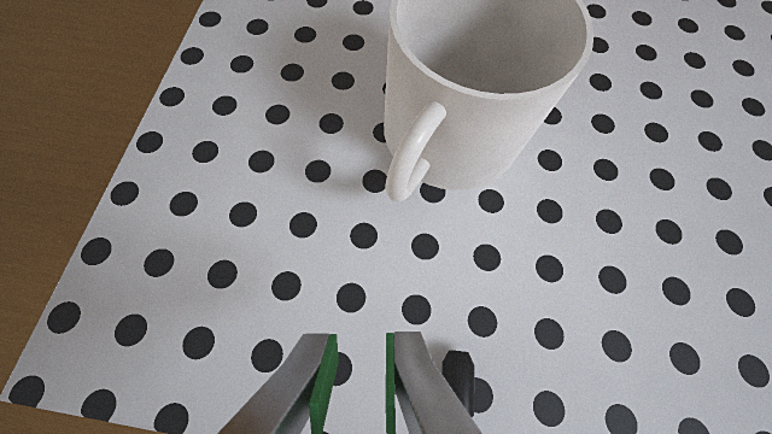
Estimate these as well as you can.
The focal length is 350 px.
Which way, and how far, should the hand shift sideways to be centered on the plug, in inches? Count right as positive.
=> 1.7
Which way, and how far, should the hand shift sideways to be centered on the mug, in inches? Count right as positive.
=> 2.7
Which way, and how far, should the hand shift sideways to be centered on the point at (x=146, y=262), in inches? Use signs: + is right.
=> -5.0
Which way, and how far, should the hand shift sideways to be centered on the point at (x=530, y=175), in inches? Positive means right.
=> 3.9
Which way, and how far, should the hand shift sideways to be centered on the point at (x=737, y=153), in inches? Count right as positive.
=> 9.5
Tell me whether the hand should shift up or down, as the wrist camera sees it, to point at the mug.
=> up
